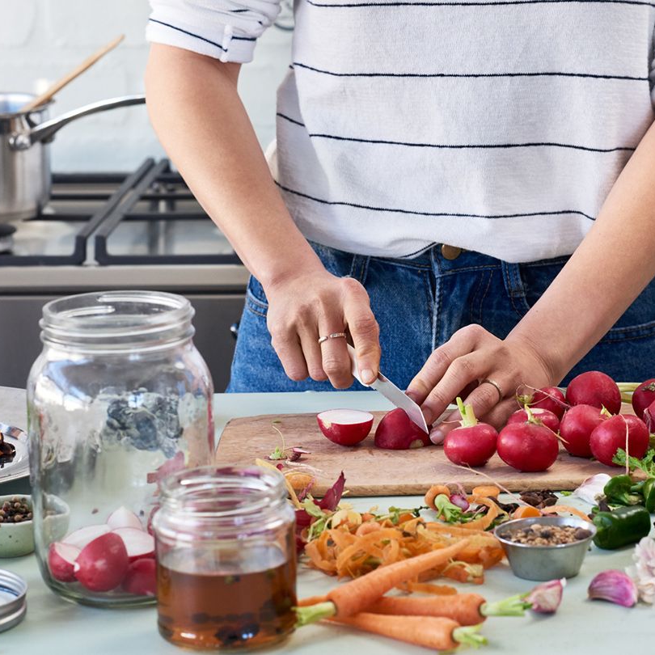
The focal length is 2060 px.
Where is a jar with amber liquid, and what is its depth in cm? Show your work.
Position in the image: (225, 559)
Endpoints: (220, 466), (230, 648)
Span in the image = √((230 − 220)² + (648 − 466)²) = 182 px
Real span ≈ 9.4 cm
Depth = focal length × real span ÷ span in the image = 2060 × 9.4 ÷ 182 = 106.4 cm
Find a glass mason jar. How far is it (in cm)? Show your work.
Position in the image: (111, 436)
Endpoints: (87, 604), (132, 292)
Span in the image = √((132 − 87)² + (604 − 292)²) = 315 px
Real span ≈ 17.7 cm
Depth = focal length × real span ÷ span in the image = 2060 × 17.7 ÷ 315 = 115.8 cm
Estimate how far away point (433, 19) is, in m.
1.593
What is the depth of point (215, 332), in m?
2.082
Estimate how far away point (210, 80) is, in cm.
161.9
